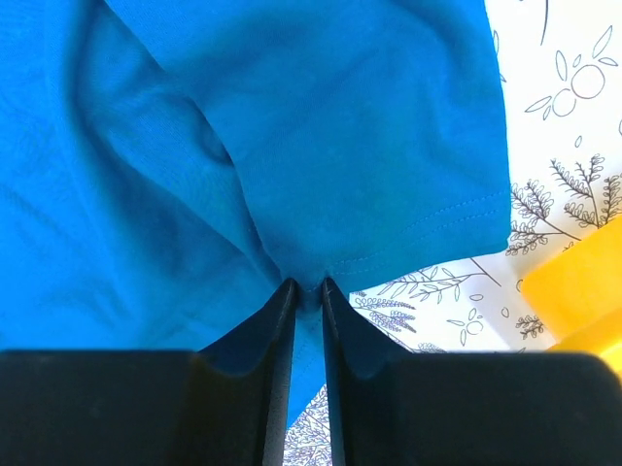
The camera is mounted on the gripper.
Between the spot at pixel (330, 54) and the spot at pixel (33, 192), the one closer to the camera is the spot at pixel (330, 54).
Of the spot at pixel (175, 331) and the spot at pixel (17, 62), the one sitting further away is the spot at pixel (175, 331).
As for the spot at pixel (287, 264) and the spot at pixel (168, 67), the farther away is the spot at pixel (287, 264).
